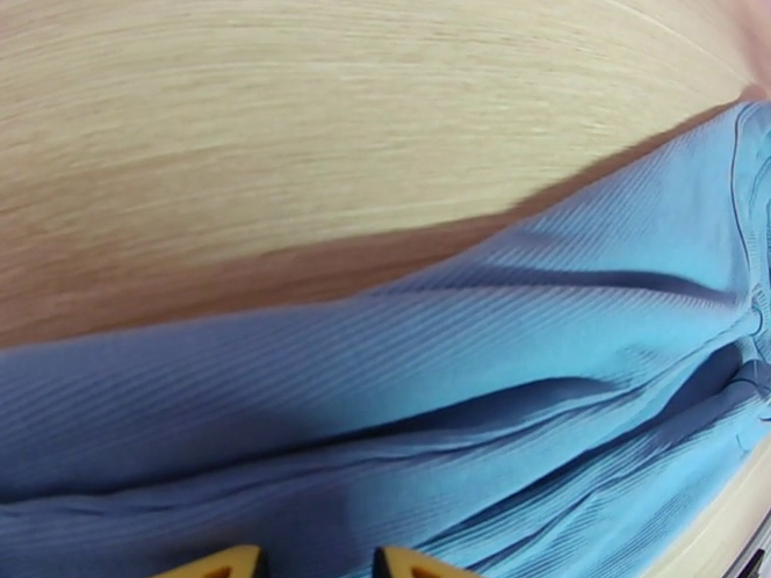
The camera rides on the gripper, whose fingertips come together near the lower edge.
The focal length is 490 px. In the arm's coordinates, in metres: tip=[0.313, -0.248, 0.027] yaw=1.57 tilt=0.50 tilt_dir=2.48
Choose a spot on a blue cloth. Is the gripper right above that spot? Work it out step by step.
Blue cloth: pixel (525, 412)
Going straight down, the gripper lands at: (314, 548)
Offset right in the picture ≈ 0.056 m
Offset up in the picture ≈ 0.024 m
Picture right, in the arm's axes = (cos(yaw), sin(yaw)) = (cos(1.57), sin(1.57)) = (0.001, 1.000)
Picture up, in the arm's axes = (-sin(yaw), cos(yaw)) = (-1.000, 0.001)
Move = offset right × picture right + offset up × picture up = 0.056 × (0.001, 1.000) + 0.024 × (-1.000, 0.001) = (-0.024, 0.056) m
Target = tip + move = (0.313, -0.248) + (-0.024, 0.056) = (0.289, -0.192) m
Distance to move = √((-0.024)² + 0.056²) = 0.061 m
Lined up (within 0.02 m)? 0.061 ≥ 0.02, so no
